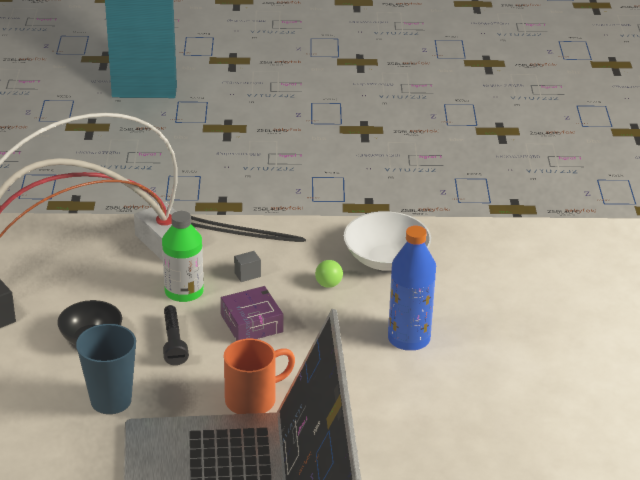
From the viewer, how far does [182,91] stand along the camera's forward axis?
4.34 m

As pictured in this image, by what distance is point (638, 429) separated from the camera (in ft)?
7.30

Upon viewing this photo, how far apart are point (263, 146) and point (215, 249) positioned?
1578 mm

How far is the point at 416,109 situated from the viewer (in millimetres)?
4282

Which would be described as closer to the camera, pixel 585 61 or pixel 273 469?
pixel 273 469

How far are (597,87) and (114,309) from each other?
2368 millimetres

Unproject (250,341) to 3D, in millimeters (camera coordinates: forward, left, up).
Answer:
(2242, 101, -148)

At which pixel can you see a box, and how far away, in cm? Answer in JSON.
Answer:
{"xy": [252, 314], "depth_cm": 236.2}

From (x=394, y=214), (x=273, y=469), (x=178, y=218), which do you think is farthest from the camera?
(x=394, y=214)

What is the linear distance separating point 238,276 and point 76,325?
0.913 ft

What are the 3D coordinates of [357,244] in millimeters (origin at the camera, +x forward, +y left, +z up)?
(2553, -62, -7)

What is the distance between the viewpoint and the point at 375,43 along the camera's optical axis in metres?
4.58

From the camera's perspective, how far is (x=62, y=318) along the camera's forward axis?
7.747ft

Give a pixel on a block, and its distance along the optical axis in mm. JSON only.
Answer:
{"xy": [247, 266], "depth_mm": 2474}

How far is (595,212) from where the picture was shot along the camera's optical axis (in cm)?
389.3

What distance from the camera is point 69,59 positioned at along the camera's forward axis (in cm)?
447.2

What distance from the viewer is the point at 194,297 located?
2446 mm

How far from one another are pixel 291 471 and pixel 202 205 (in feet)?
6.11
